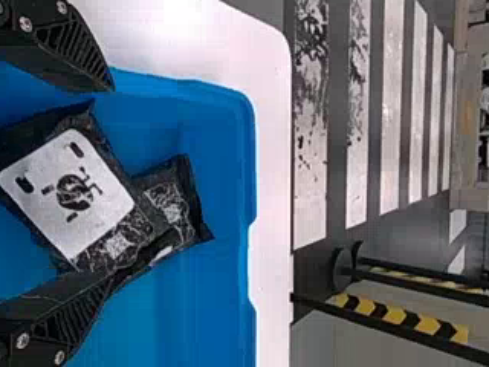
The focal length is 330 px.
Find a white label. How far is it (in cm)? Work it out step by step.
Pixel: (61, 185)
Edge pixels: (35, 151), (100, 236)
Span in the image = √((100 − 35)² + (236 − 151)²) = 107 px
True span ≈ 6.5 cm
Distance from the camera = focal length × true span / span in the image = 330 × 6.5 / 107 = 20.0 cm
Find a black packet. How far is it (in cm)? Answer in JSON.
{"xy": [71, 207], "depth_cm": 20.2}
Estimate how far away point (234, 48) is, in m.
0.389
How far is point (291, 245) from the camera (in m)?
1.938
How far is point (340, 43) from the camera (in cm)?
226.4
